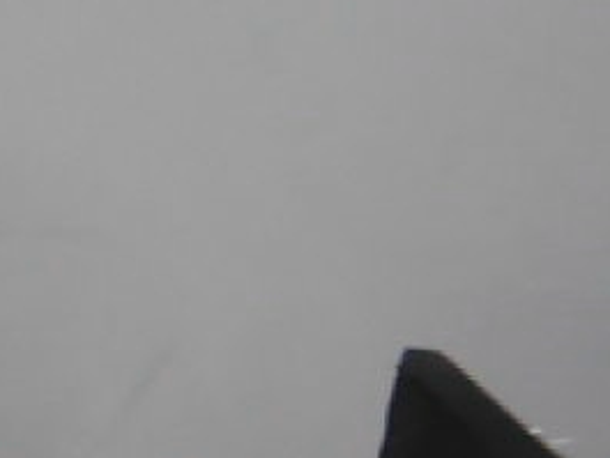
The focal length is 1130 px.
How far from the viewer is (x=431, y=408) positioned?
0.104m

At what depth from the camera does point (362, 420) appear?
7.91 inches

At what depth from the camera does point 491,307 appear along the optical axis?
0.674 feet

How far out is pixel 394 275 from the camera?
0.205 m

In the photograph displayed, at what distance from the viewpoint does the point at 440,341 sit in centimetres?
20.4
